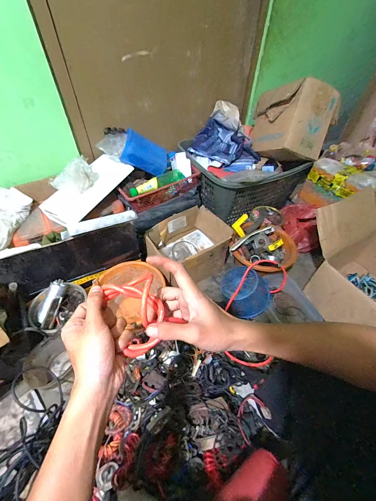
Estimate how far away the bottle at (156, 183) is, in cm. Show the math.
Opposite edges: (129, 192), (181, 173)
Physical span ~ 22.3 cm
Apparent span = sqrt((181 - 129)**2 + (192 - 173)**2) = 55 px
Focal length ~ 230 px
Depth = focal length * physical span / apparent span = 230 * 22.3 / 55 = 93.3 cm
